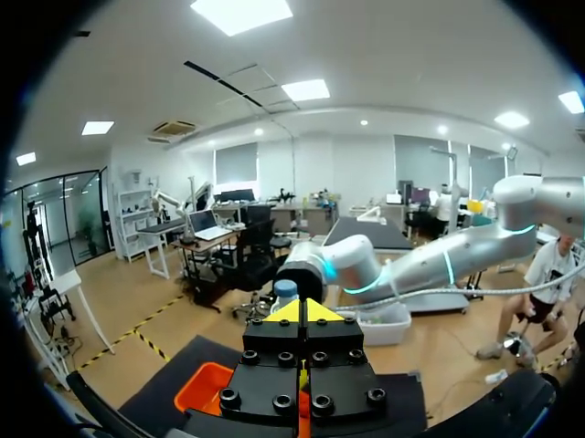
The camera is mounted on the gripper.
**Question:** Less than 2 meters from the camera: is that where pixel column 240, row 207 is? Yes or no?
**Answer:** No.

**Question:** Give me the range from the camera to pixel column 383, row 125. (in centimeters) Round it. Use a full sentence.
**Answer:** Pixel column 383, row 125 lies at roughly 352 centimeters from the camera.

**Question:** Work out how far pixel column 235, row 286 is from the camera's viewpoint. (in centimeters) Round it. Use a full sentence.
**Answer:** From where the picture was taken, pixel column 235, row 286 is about 148 centimeters away.

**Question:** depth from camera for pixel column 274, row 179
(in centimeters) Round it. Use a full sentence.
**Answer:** From where the picture was taken, pixel column 274, row 179 is about 516 centimeters away.

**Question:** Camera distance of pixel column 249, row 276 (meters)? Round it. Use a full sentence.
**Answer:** From the viewpoint of this photo, pixel column 249, row 276 is 1.41 meters away.

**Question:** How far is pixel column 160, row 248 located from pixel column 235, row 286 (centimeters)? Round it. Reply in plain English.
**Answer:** Straight-line distance, pixel column 160, row 248 to pixel column 235, row 286: 174 centimeters.

